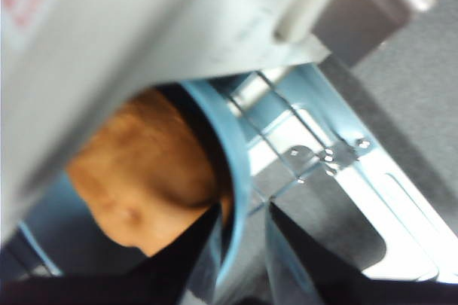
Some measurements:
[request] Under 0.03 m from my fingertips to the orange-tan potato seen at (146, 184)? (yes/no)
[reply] no
